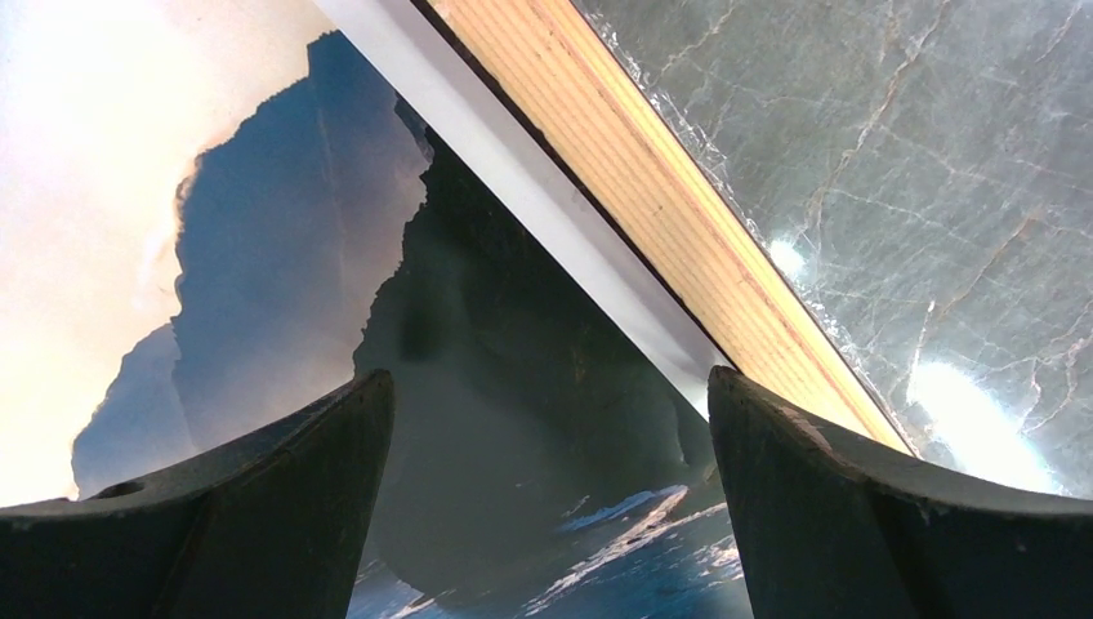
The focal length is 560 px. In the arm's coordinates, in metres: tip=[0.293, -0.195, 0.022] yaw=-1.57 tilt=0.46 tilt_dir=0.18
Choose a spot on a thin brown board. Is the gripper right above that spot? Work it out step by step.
Thin brown board: pixel (536, 48)
Going straight down, the gripper lands at: (551, 362)
Offset right in the image: about -0.001 m
Offset up in the image: about 0.080 m
Image right, in the arm's axes = (cos(yaw), sin(yaw)) = (cos(-1.57), sin(-1.57)) = (0.001, -1.000)
Image up, in the arm's axes = (-sin(yaw), cos(yaw)) = (1.000, 0.001)
Move = offset right * image right + offset up * image up = -0.001 * (0.001, -1.000) + 0.080 * (1.000, 0.001) = (0.080, 0.001) m
Target = tip + move = (0.293, -0.195) + (0.080, 0.001) = (0.373, -0.194) m
Distance to move = sqrt(0.080^2 + 0.001^2) = 0.080 m
Lined up (within 0.02 m)? 0.080 >= 0.02, so no
